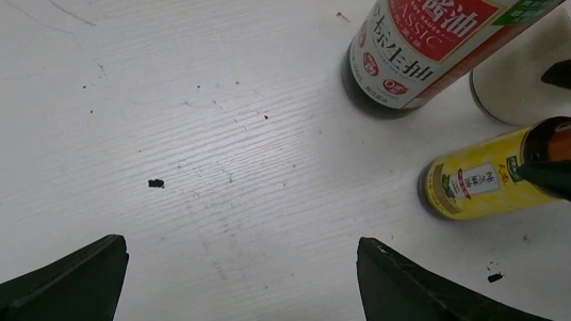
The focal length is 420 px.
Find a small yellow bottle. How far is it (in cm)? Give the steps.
Location: (471, 183)
Edges: (505, 134), (529, 206)
Size in the image = √((529 - 505)² + (206 - 134)²) = 76 px
Real size ≈ 3.7 cm
Distance from the camera = focal length × real size / size in the image = 420 × 3.7 / 76 = 20.4 cm
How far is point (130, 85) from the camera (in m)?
0.283
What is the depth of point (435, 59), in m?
0.198
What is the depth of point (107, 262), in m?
0.133
